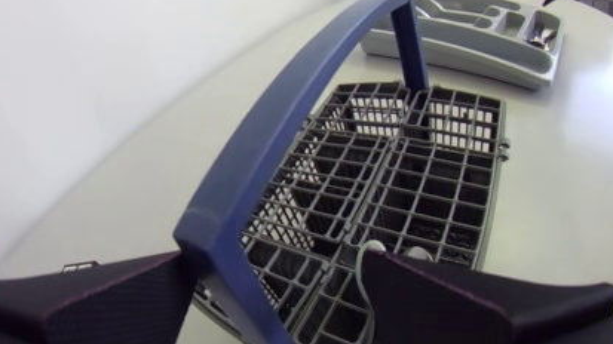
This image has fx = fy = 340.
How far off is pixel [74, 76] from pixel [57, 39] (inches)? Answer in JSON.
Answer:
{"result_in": 3.3}
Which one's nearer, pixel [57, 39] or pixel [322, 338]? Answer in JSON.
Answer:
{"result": "pixel [322, 338]"}
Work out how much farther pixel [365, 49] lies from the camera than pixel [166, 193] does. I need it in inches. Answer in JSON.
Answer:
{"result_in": 4.7}
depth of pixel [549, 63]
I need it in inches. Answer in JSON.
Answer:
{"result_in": 14.9}
